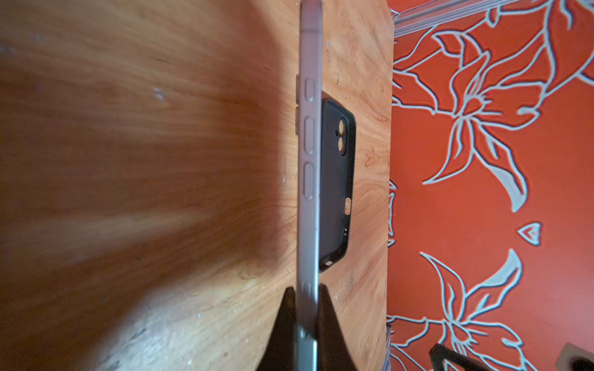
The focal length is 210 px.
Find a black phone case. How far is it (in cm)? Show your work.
Position in the image: (337, 163)
Opposite edges: (335, 262), (339, 104)
Size in the image = sqrt((339 - 335)**2 + (262 - 104)**2) = 158 px
True size ~ 15.4 cm
Distance = focal length * true size / size in the image = 210 * 15.4 / 158 = 20.5 cm
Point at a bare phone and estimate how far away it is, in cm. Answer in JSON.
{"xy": [308, 121], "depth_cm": 7.1}
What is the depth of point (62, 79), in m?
0.063
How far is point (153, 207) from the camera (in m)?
0.084
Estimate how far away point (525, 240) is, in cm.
41.5
